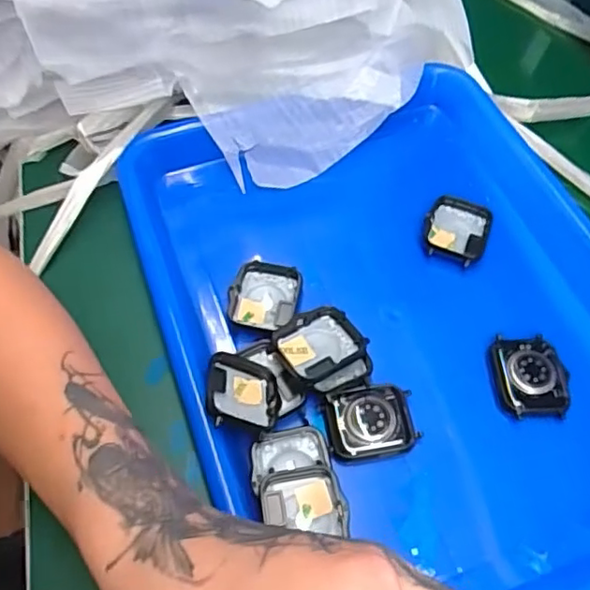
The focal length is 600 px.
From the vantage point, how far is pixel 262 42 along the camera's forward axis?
37.4cm

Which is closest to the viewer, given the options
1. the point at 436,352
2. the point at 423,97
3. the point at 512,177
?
the point at 436,352

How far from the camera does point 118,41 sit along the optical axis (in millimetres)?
348

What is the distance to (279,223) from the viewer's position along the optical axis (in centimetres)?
47.6

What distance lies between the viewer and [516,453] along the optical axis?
0.307 metres

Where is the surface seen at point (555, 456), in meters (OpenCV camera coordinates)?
(0.133, 0.083, 0.305)

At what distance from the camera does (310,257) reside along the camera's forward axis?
1.587ft

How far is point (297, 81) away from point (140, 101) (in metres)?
0.104

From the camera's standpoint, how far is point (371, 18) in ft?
1.230

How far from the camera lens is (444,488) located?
0.297 m

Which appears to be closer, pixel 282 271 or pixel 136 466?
pixel 136 466

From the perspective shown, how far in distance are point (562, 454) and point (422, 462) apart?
7.2 cm

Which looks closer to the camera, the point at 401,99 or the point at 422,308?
the point at 422,308

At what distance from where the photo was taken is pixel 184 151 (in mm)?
388

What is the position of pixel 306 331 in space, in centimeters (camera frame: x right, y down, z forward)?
(0.6, 2.0, 32.6)

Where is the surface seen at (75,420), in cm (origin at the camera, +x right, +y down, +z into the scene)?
(-8.4, 4.8, 22.8)

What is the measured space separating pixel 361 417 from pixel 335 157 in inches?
6.86

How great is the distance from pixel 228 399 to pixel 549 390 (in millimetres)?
166

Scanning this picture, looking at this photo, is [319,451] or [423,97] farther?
[423,97]

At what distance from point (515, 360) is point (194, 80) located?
10.32 inches

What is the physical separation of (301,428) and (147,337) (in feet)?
0.338

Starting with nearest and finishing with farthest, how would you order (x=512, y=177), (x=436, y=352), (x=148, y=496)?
(x=148, y=496) → (x=436, y=352) → (x=512, y=177)

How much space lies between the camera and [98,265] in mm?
359
